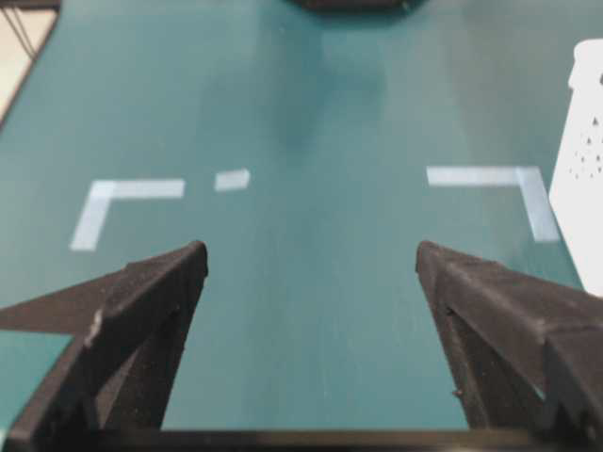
the surface at (416, 192) depth estimate: 0.468 metres
the surface at (226, 35) depth beyond the surface at (200, 185): 0.132 metres
the surface at (328, 247) camera depth: 0.438 metres
the surface at (466, 119) range from camera: 0.519 metres
est. distance the surface at (415, 210) to the surface at (226, 35): 0.291 metres
